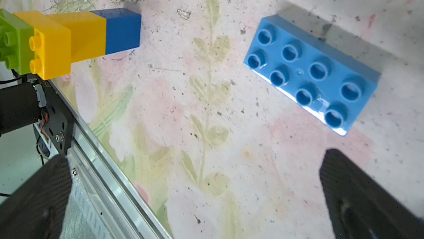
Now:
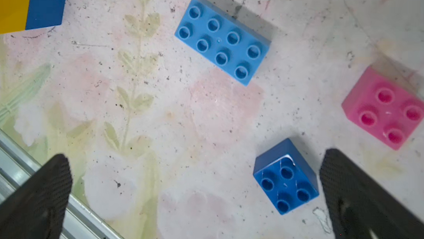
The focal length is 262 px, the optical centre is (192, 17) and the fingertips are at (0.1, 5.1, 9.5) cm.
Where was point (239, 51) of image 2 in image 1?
[329, 89]
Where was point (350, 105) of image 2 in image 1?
out of view
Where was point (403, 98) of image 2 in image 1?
out of view
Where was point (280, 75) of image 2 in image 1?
[400, 123]
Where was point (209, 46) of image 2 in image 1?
[286, 79]
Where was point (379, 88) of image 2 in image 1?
out of view
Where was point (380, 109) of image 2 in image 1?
out of view
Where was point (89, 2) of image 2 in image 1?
[160, 25]
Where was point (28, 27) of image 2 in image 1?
[108, 51]
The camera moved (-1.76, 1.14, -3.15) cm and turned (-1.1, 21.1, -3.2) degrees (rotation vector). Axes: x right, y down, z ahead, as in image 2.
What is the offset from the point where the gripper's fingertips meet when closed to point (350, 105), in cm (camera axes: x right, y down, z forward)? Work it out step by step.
Same point in image 1: out of view, so can't triangulate
Depth by eye ≈ 16.8 cm
Right of the camera ≈ 10.1 cm
Down from the camera ≈ 5.2 cm
Offset = (right, down, depth) - fingertips = (10.1, 5.2, 16.8) - (0.1, 5.1, 9.5) = (10.0, 0.1, 7.3) cm
Between the fingers? no
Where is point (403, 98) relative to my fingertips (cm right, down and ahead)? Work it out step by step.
Same point in image 1: out of view, so can't triangulate
Depth by eye ≈ 15.2 cm
Right of the camera ≈ 12.3 cm
Down from the camera ≈ 4.4 cm
Offset = (right, down, depth) - fingertips = (12.3, 4.4, 15.2) - (0.1, 5.1, 9.5) = (12.2, -0.7, 5.7) cm
Between the fingers? no
